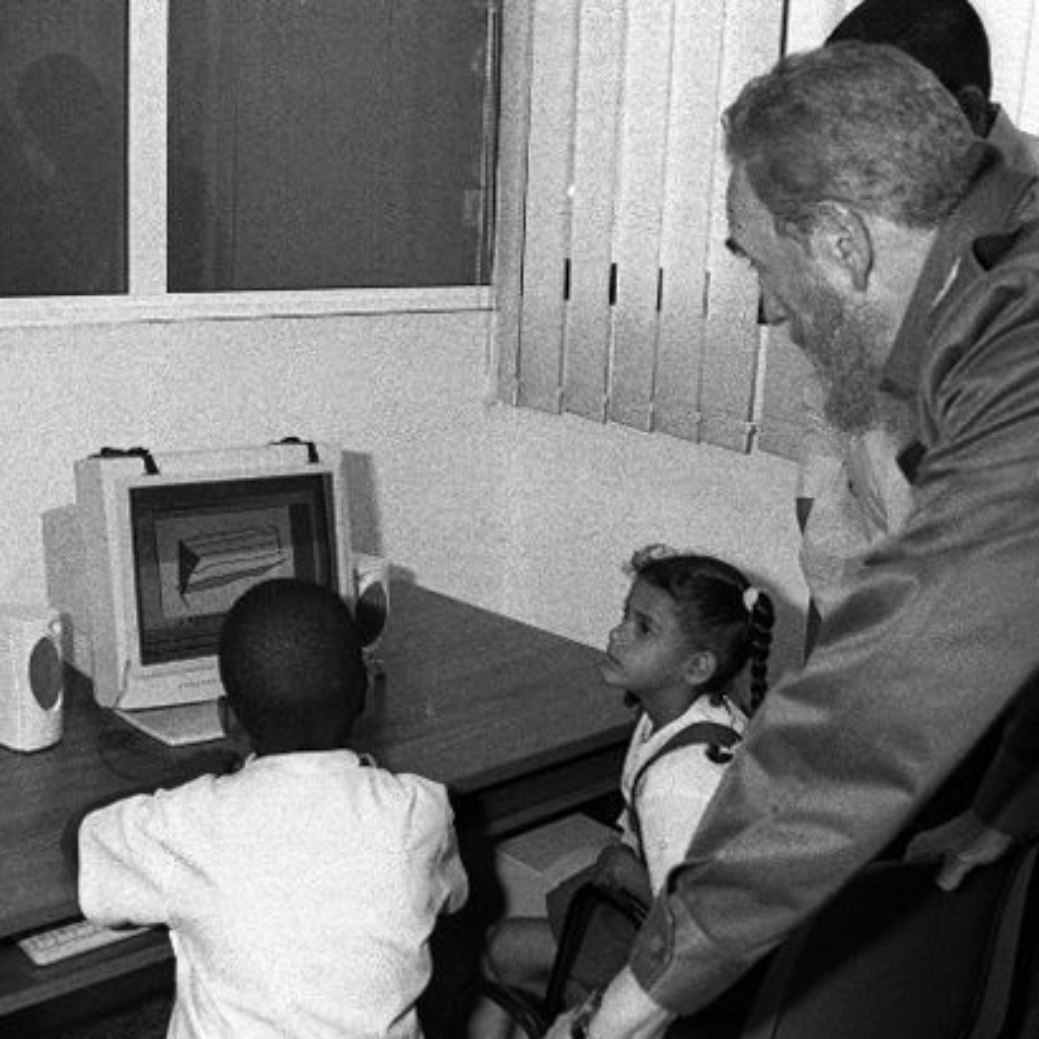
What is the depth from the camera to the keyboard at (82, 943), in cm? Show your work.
Edges: (32, 963), (145, 926)
Physical size across the line of sight ≈ 13.6 cm
Size in pixels = sqrt((145 - 32)^2 + (963 - 926)^2) = 119 px
Focal length ≈ 1660 px
Depth = focal length * physical size / size in pixels = 1660 * 13.6 / 119 = 189.7 cm
